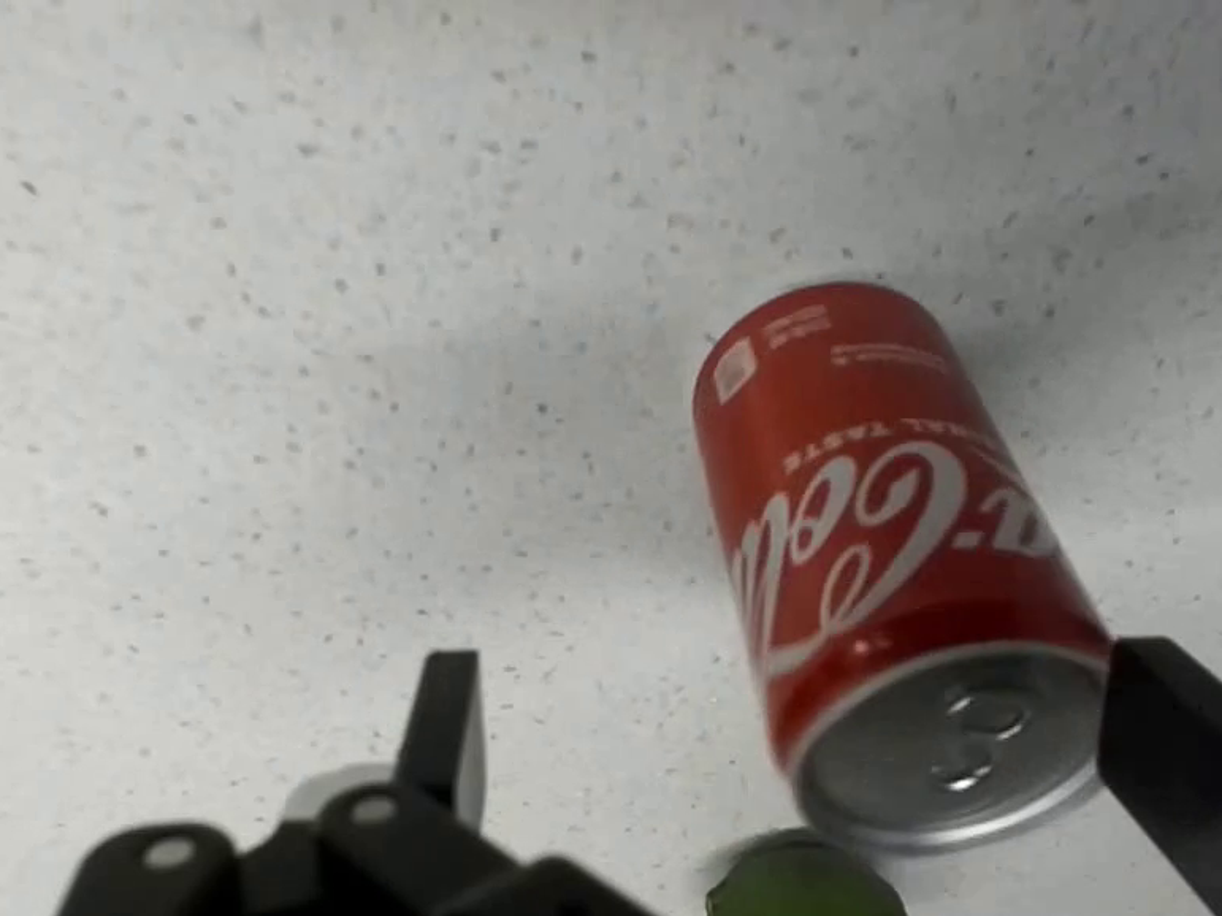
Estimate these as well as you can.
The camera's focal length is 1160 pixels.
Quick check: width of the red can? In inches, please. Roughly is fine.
I'd put it at 2 inches.

